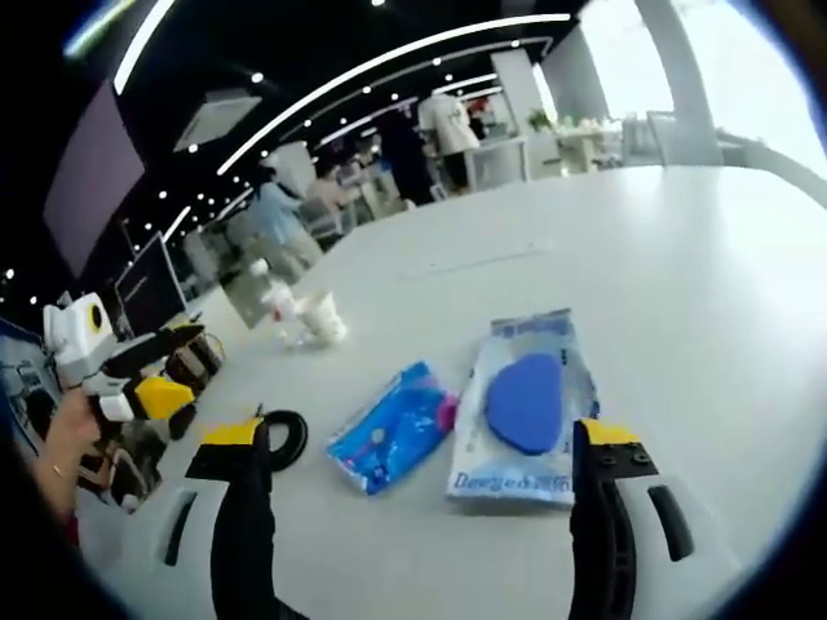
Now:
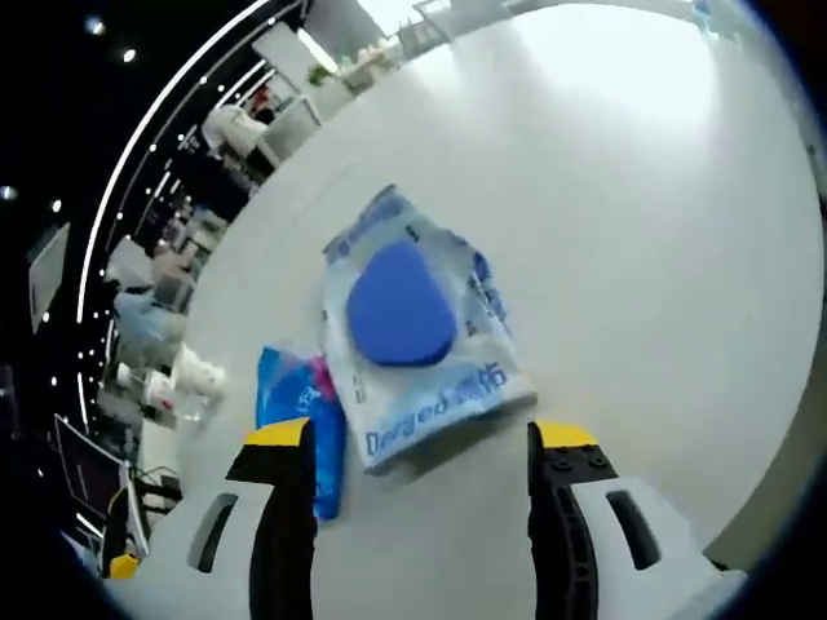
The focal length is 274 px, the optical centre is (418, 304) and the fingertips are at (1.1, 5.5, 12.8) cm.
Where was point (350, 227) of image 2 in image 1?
[523, 320]
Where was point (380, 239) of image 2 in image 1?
[539, 344]
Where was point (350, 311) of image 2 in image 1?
[493, 385]
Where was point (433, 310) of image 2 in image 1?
[549, 422]
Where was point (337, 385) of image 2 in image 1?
[457, 428]
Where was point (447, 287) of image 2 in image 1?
[566, 412]
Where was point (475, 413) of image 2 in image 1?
[543, 499]
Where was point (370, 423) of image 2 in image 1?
[467, 467]
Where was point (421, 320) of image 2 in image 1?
[537, 423]
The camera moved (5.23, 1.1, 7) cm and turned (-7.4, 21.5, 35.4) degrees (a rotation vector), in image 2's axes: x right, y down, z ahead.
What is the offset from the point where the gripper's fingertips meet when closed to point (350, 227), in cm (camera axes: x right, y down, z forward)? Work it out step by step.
Same point in image 1: (523, 320)
Lens distortion: too large to triangulate
Estimated depth ≈ 24.5 cm
Right of the camera ≈ -6.4 cm
Down from the camera ≈ -7.2 cm
Offset = (right, down, depth) − fingertips = (-6.4, -7.2, 24.5) − (1.1, 5.5, 12.8) = (-7.5, -12.7, 11.7) cm
Between the fingers? no
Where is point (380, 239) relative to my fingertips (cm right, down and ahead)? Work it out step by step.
Same point in image 1: (539, 344)
Lens distortion: too large to triangulate
Estimated depth ≈ 23.0 cm
Right of the camera ≈ -3.3 cm
Down from the camera ≈ -5.6 cm
Offset = (right, down, depth) − fingertips = (-3.3, -5.6, 23.0) − (1.1, 5.5, 12.8) = (-4.4, -11.1, 10.2) cm
Between the fingers? no
